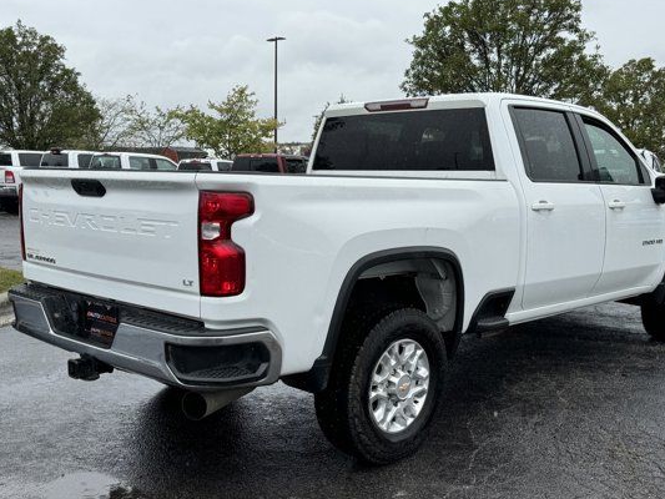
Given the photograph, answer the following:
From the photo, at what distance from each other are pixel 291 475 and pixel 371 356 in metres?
0.74

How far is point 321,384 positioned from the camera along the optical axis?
11.0 feet

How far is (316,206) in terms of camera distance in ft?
10.5

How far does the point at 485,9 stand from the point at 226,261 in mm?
29109

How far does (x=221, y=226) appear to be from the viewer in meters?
2.94

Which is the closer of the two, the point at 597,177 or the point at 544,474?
the point at 544,474

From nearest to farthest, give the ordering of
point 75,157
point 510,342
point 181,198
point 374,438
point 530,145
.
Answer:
1. point 181,198
2. point 374,438
3. point 530,145
4. point 510,342
5. point 75,157

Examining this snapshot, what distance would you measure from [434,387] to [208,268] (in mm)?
1616

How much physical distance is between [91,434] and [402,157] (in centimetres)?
260

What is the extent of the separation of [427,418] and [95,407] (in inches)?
85.2

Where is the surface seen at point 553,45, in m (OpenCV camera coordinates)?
(8.98, -8.30, 29.10)

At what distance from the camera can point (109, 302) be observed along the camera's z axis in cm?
347

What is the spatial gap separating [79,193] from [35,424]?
5.18 ft

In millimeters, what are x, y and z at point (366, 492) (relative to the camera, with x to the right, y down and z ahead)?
(162, 1166, 3434)

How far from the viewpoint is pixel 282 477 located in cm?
361

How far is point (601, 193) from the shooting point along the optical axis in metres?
5.06

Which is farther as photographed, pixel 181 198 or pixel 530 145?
pixel 530 145

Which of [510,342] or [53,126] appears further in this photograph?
[53,126]

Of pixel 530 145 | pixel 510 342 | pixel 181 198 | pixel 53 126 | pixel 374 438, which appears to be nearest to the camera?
pixel 181 198

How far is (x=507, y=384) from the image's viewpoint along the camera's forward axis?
16.9ft

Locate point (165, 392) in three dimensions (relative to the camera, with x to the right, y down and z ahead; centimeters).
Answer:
(-114, 97, 492)

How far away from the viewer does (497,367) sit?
5594 mm

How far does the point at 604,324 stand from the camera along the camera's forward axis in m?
7.13
